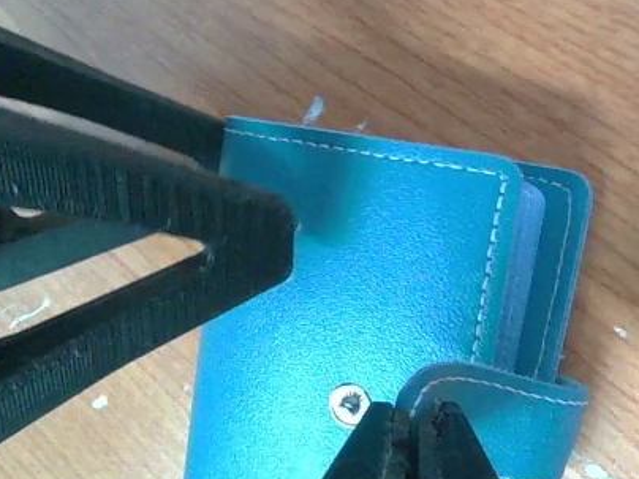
tool-frame move to the blue card holder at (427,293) = Right by 0.1 inches, then up by 0.3 inches, then forward by 0.9 inches
